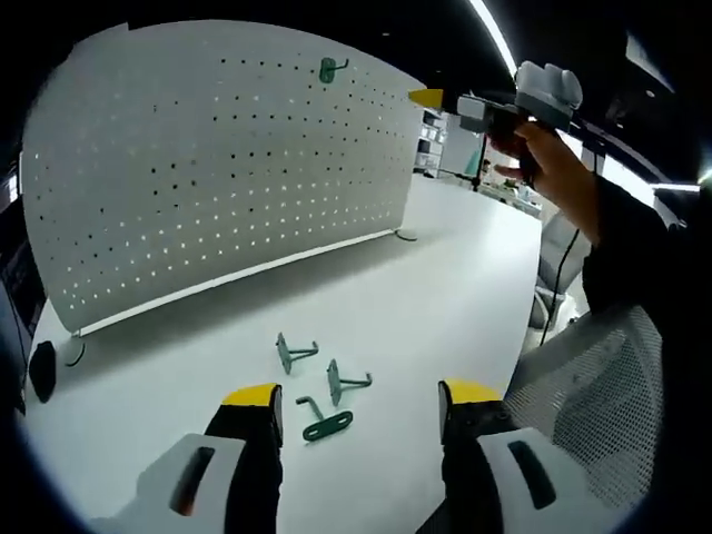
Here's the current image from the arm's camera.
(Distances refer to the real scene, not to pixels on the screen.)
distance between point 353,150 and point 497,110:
253 mm
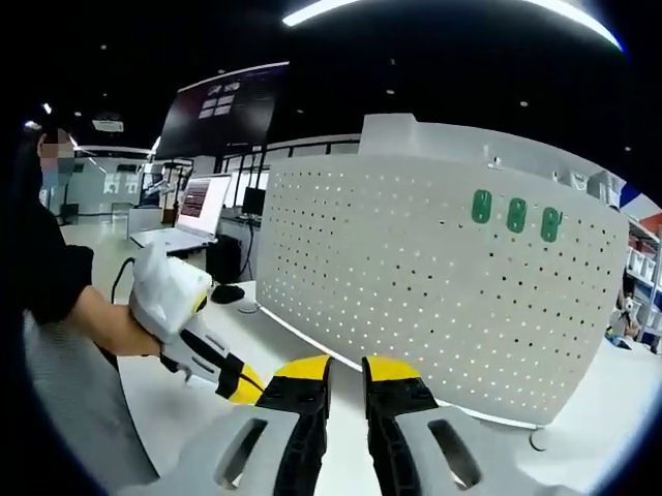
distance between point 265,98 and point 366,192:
531 mm
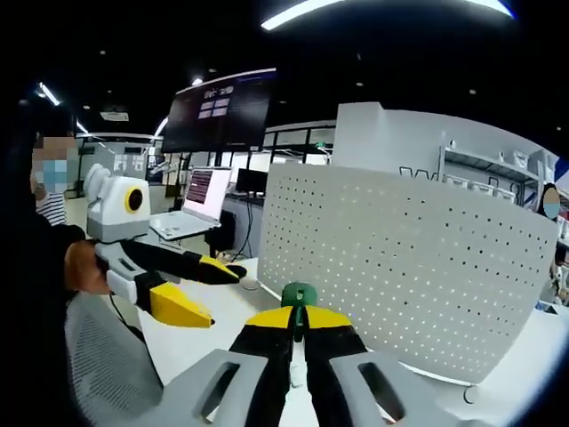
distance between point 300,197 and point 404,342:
403 mm
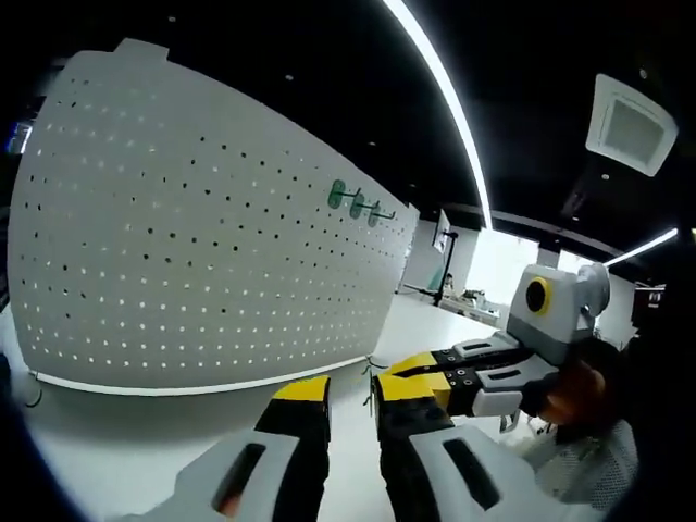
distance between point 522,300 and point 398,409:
142 mm
